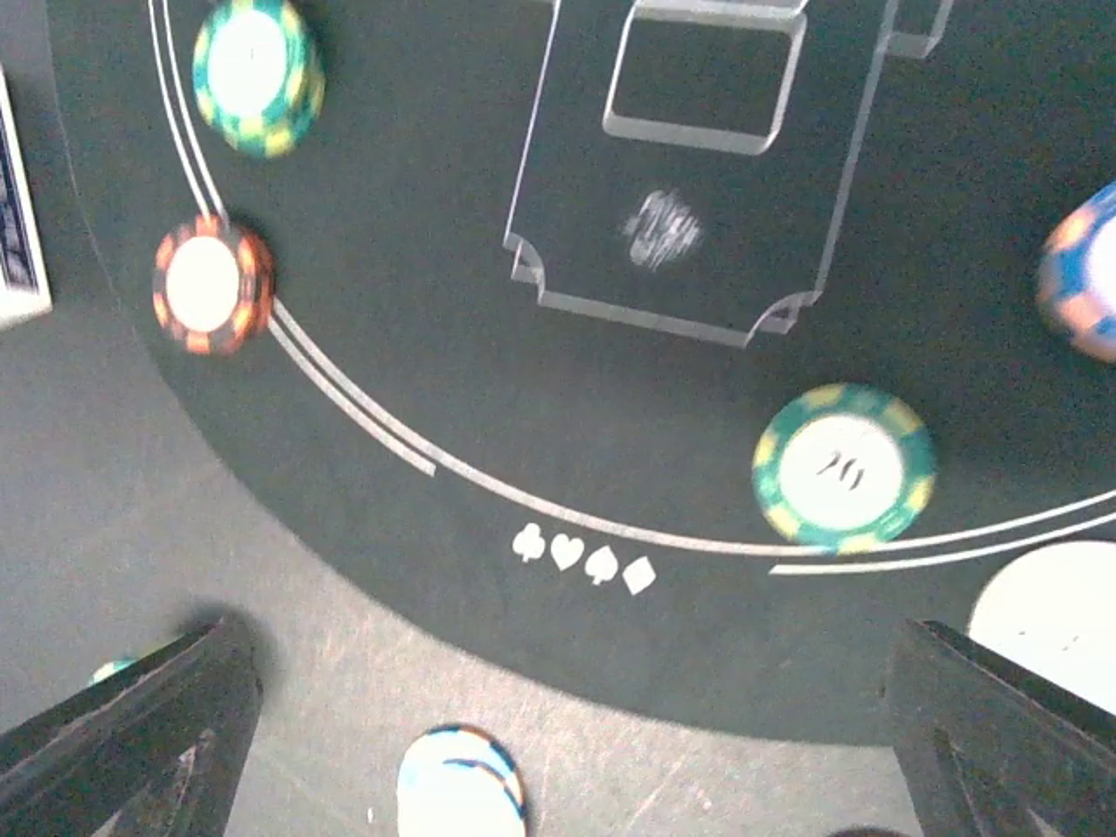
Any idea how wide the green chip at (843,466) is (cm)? 4 cm
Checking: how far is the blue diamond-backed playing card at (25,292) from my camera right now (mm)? About 236 mm from the camera.
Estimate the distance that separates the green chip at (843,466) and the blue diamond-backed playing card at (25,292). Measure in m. The distance is about 0.27 m.
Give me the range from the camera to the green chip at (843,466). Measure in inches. I'd say 6 in.
